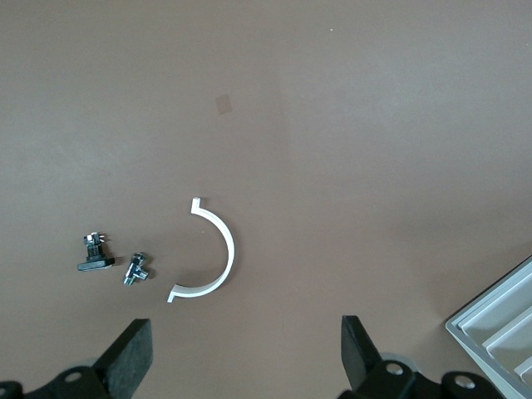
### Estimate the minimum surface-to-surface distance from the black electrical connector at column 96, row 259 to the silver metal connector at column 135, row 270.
About 0.03 meters

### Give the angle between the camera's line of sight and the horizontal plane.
About 82°

